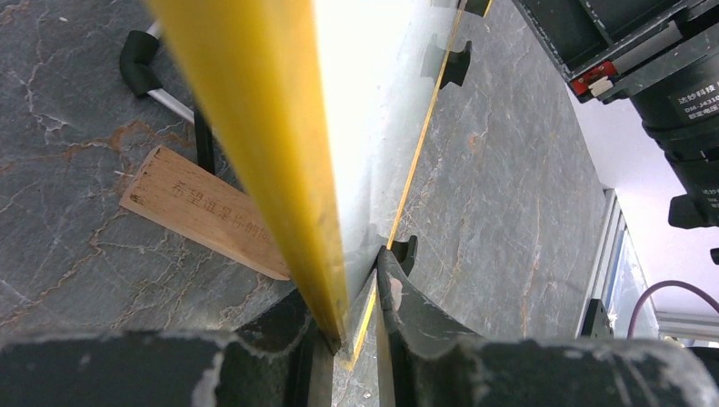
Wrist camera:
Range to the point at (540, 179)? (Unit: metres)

~0.418 metres

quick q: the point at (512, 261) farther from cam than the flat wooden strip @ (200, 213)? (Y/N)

Y

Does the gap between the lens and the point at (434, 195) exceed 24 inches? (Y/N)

N

